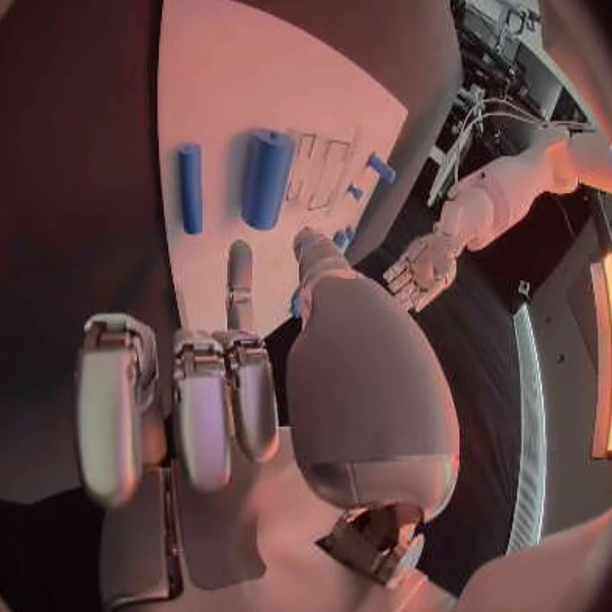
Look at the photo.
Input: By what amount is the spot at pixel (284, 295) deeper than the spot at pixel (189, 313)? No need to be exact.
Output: 7in.
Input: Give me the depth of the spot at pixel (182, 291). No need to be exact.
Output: 7in.
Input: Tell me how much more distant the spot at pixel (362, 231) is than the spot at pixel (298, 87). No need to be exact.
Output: 14in.
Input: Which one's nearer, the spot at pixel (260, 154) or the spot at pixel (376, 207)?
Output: The spot at pixel (260, 154).
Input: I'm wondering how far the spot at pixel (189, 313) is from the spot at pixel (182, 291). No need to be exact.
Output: 1in.
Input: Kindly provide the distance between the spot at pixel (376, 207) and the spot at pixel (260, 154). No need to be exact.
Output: 16in.
